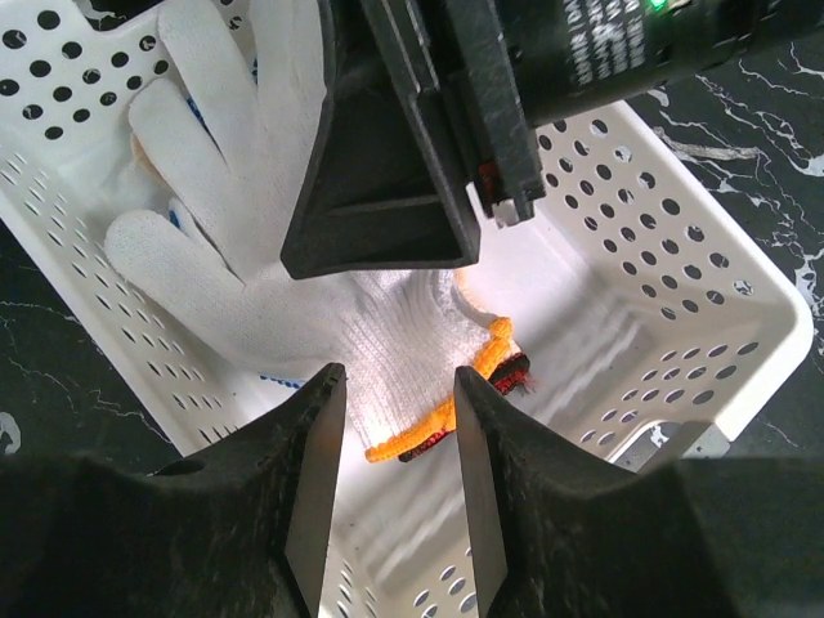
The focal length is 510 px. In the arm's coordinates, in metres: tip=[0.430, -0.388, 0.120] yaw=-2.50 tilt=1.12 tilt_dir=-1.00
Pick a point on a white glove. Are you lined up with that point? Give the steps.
White glove: pixel (399, 327)
Where the gripper would land, going straight down: (381, 394)
Error right in the picture ≈ 0.007 m
Error up in the picture ≈ 0.026 m
Picture right, in the arm's axes = (cos(yaw), sin(yaw)) = (cos(-2.50), sin(-2.50)) = (-0.801, -0.598)
Picture up, in the arm's axes = (-sin(yaw), cos(yaw)) = (0.598, -0.801)
Move = error right × picture right + error up × picture up = 0.007 × (-0.801, -0.598) + 0.026 × (0.598, -0.801) = (0.010, -0.025) m
New position = tip + move = (0.430, -0.388) + (0.010, -0.025) = (0.440, -0.413) m
Distance to move = √(0.010² + (-0.025)²) = 0.027 m
Lined up (within 0.02 m)? 0.027 ≥ 0.02, so no
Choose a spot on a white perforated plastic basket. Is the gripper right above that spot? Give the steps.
White perforated plastic basket: pixel (653, 316)
Where the gripper would land, going straight down: (381, 394)
Error right in the picture ≈ 0.145 m
Error up in the picture ≈ 0.045 m
Picture right, in the arm's axes = (cos(yaw), sin(yaw)) = (cos(-2.50), sin(-2.50)) = (-0.801, -0.598)
Picture up, in the arm's axes = (-sin(yaw), cos(yaw)) = (0.598, -0.801)
Move = error right × picture right + error up × picture up = 0.145 × (-0.801, -0.598) + 0.045 × (0.598, -0.801) = (-0.089, -0.123) m
New position = tip + move = (0.430, -0.388) + (-0.089, -0.123) = (0.341, -0.511) m
Distance to move = √((-0.089)² + (-0.123)²) = 0.152 m
Lined up (within 0.02 m)? 0.152 ≥ 0.02, so no
